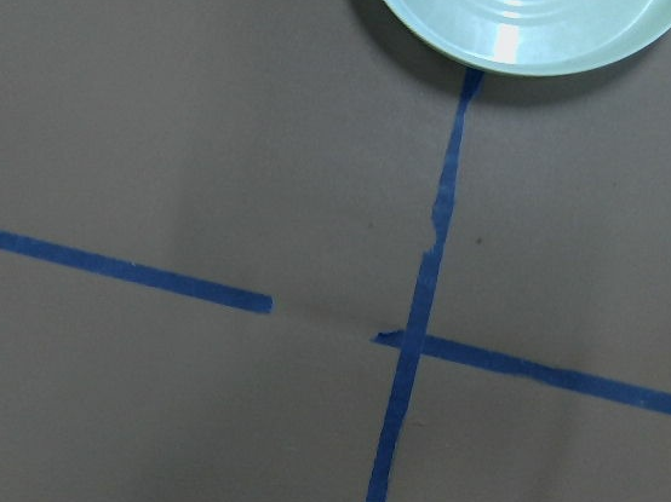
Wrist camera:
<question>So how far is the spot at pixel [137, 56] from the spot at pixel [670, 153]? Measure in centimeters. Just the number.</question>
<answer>28.0</answer>
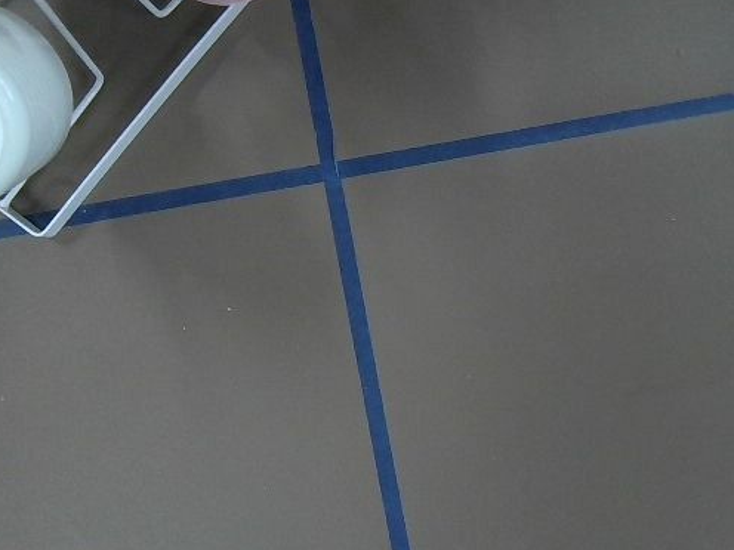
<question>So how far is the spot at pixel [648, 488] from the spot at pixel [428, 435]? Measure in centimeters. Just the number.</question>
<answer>13.1</answer>
